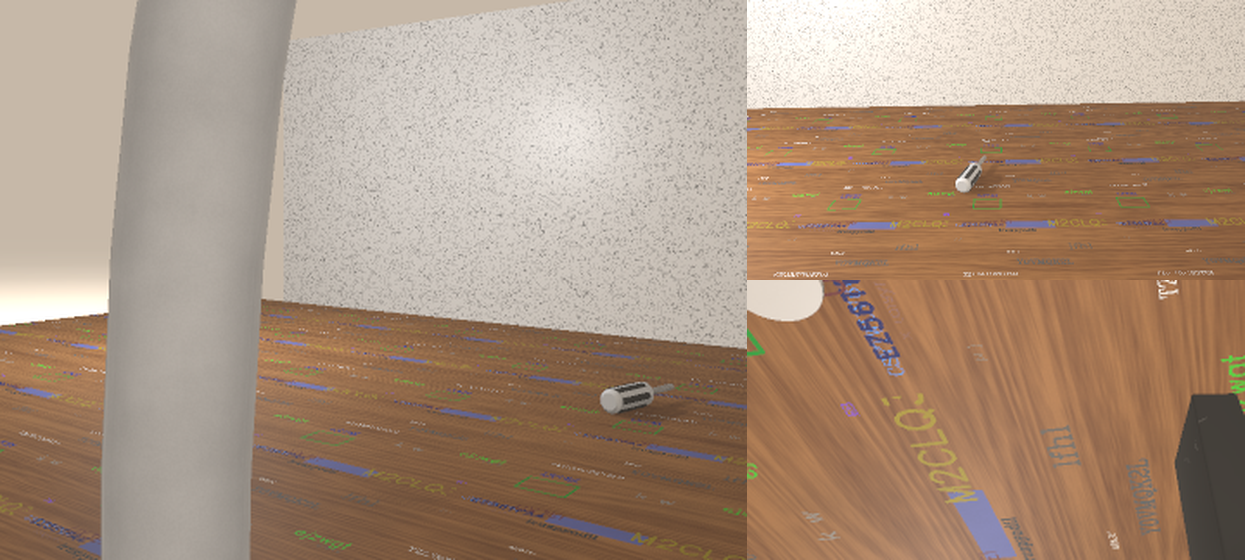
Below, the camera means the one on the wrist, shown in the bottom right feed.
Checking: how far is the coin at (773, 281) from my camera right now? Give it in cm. 17.9 cm
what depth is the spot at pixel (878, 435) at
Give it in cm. 23.2 cm
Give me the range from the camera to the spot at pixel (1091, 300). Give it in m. 0.177 m
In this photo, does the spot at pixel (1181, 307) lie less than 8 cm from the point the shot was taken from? no
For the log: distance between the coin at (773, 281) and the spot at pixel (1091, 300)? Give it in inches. 3.3 in
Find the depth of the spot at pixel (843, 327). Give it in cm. 19.3 cm
